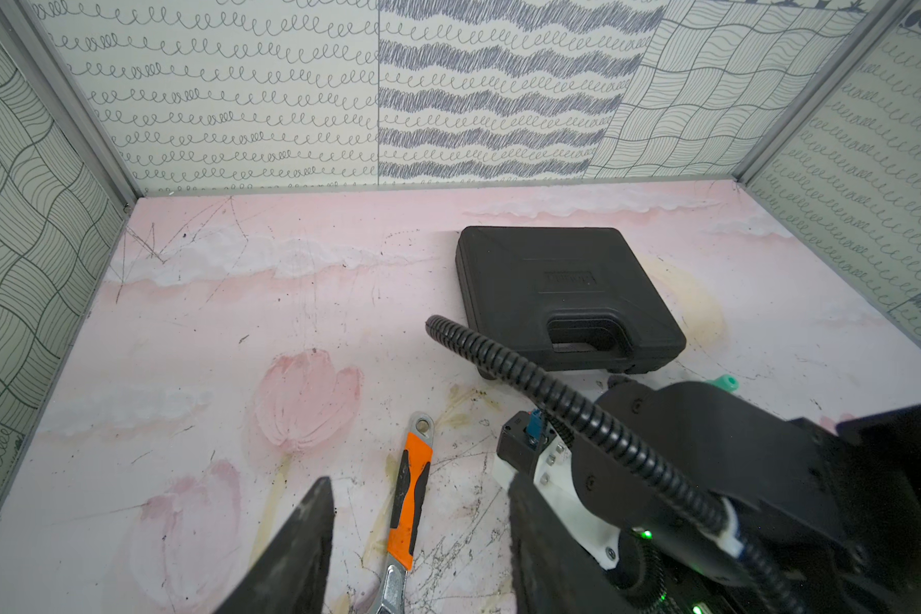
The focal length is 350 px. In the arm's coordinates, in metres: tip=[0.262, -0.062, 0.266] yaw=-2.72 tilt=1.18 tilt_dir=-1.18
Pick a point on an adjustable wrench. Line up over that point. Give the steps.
Adjustable wrench: pixel (407, 528)
Going straight down, the gripper lands at: (395, 573)
Error right in the image ≈ 0.009 m
Error up in the image ≈ 0.030 m
Image right, in the arm's axes = (cos(yaw), sin(yaw)) = (cos(-2.72), sin(-2.72)) = (-0.912, -0.409)
Image up, in the arm's axes = (-sin(yaw), cos(yaw)) = (0.409, -0.912)
Move = error right * image right + error up * image up = 0.009 * (-0.912, -0.409) + 0.030 * (0.409, -0.912) = (0.004, -0.031) m
New position = tip + move = (0.262, -0.062) + (0.004, -0.031) = (0.266, -0.093) m
Length of the move = sqrt(0.004^2 + (-0.031)^2) = 0.031 m
Lined up to begin with (within 0.02 m)? 0.031 >= 0.02, so no
